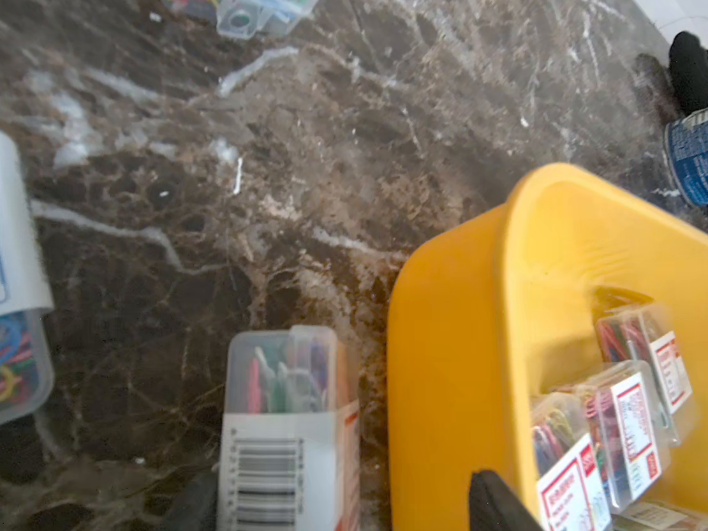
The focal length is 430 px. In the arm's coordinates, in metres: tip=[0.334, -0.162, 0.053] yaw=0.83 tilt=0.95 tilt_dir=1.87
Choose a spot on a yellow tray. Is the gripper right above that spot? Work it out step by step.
Yellow tray: pixel (490, 335)
Where the gripper would land: (260, 471)
Error right in the picture ≈ 0.035 m
Error up in the picture ≈ 0.034 m
Picture right, in the arm's axes = (cos(yaw), sin(yaw)) = (cos(0.83), sin(0.83)) = (0.675, 0.738)
Picture up, in the arm's axes = (-sin(yaw), cos(yaw)) = (-0.738, 0.675)
Move = error right × picture right + error up × picture up = 0.035 × (0.675, 0.738) + 0.034 × (-0.738, 0.675) = (-0.001, 0.049) m
Target = tip + move = (0.334, -0.162) + (-0.001, 0.049) = (0.333, -0.113) m
Distance to move = √((-0.001)² + 0.049²) = 0.049 m
Lined up (within 0.02 m)? 0.049 ≥ 0.02, so no
